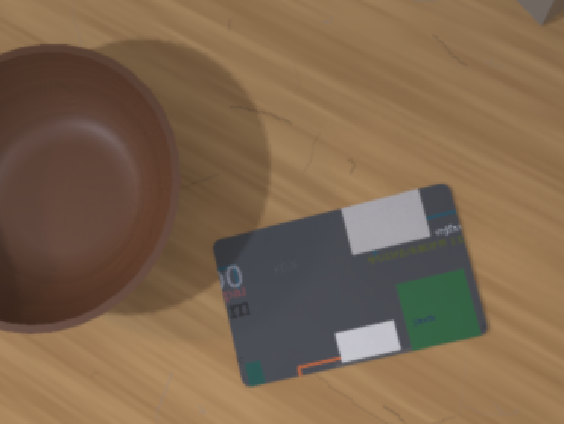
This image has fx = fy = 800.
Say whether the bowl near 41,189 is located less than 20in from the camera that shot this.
yes
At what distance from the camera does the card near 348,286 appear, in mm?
Estimated at 280mm.
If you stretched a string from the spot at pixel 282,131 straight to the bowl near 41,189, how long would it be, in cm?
That's roughly 9.3cm.
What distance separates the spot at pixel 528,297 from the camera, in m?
The camera is 0.273m from the spot at pixel 528,297.
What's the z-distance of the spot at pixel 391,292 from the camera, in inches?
Estimated at 10.9in.
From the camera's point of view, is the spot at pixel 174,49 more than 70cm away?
no
